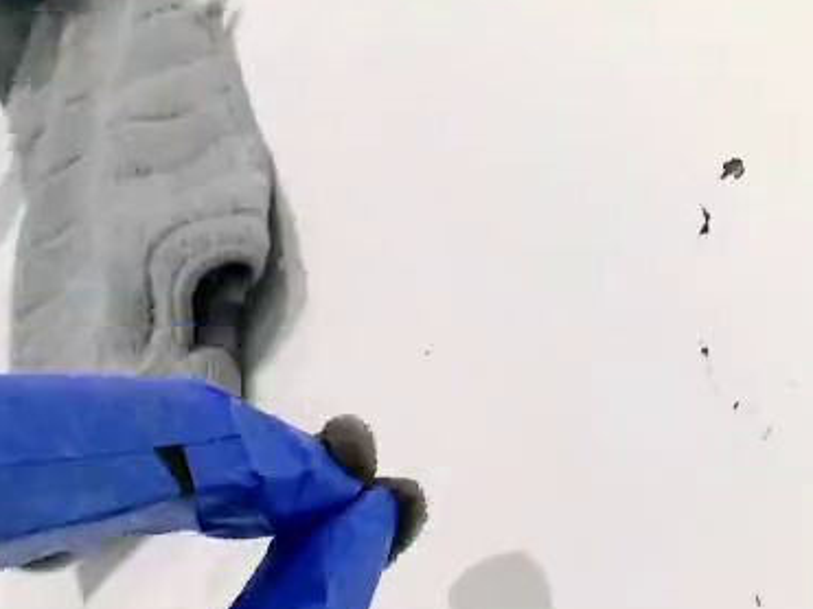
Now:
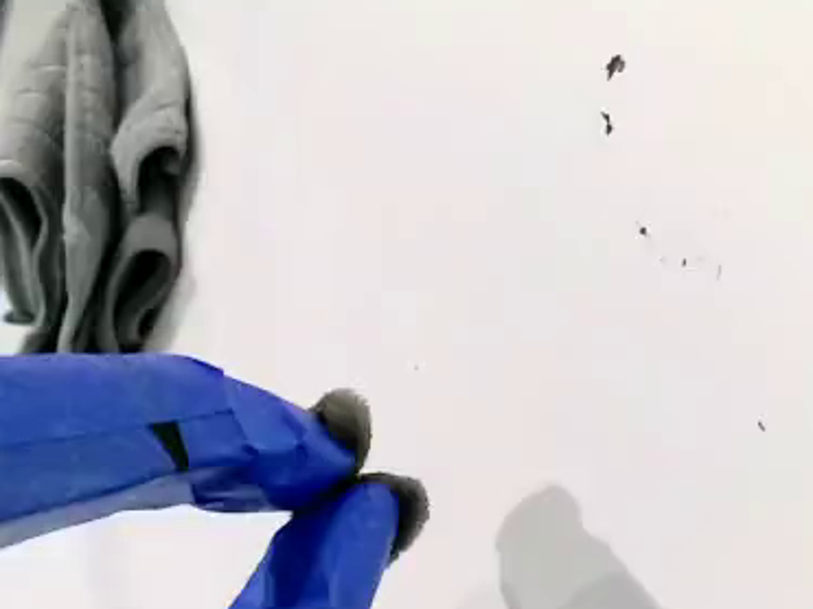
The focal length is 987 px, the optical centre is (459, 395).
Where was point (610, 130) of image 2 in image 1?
[706, 231]
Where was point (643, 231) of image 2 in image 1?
[705, 351]
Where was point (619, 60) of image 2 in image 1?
[738, 164]
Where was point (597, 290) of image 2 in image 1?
[636, 386]
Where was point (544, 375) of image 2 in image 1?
[553, 440]
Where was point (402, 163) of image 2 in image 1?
[471, 135]
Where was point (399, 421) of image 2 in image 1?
[388, 402]
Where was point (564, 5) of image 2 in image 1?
[700, 69]
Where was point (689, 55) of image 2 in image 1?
out of view
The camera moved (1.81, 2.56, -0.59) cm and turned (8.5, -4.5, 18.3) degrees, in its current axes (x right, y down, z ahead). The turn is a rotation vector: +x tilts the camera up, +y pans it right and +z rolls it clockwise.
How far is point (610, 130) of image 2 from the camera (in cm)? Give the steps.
Same point in image 1: (706, 231)
Lens distortion: small
Without the rotation = (706, 231) rotated by (-8.5, 4.5, -18.3) degrees = (742, 293)
Parallax in y = 293 - 130 = 163 px
Pixels from centre = 293 - 395 = -102 px
Depth = (focal length * move down - pixels from centre * move ahead) / parallax = (987 * 2.56 - (-102) * (-0.59)) / 163 = (2526.72 - 60.18) / 163 = 2466.54 / 163 = 15.1 cm
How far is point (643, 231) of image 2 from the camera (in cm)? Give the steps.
Same point in image 1: (705, 351)
Lens distortion: small
Without the rotation = (705, 351) rotated by (-8.5, 4.5, -18.3) degrees = (784, 407)
Parallax in y = 407 - 231 = 176 px
Pixels from centre = 407 - 395 = 12 px
Depth = (focal length * move down - pixels from centre * move ahead) / parallax = (987 * 2.56 - 12 * (-0.59)) / 176 = (2526.72 - (-7.08)) / 176 = 2533.8 / 176 = 14.4 cm
